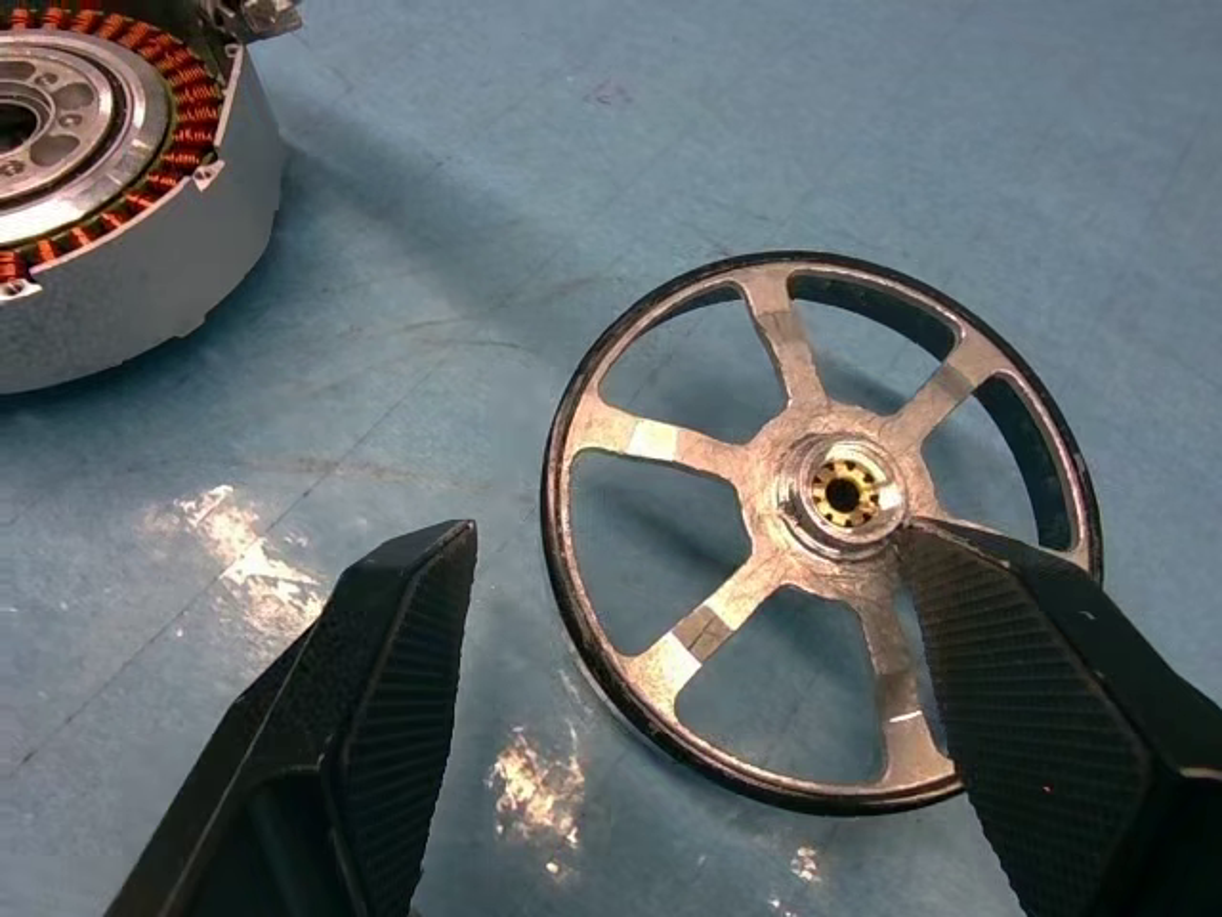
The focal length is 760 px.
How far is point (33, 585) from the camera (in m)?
0.130
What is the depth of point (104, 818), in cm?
11.5
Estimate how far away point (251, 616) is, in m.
0.128
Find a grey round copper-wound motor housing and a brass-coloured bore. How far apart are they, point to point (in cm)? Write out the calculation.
Grey round copper-wound motor housing: pixel (134, 230), depth: about 12.2 cm
Brass-coloured bore: pixel (846, 488), depth: about 12.0 cm
Offset in the image plane: about 12.3 cm
Depth offset = 12.2 - 12.0 = 0.2 cm
Distance = sqrt(offset in the image plane^2 + depth offset^2) = sqrt(12.3^2 + 0.2^2) = 12.3 cm
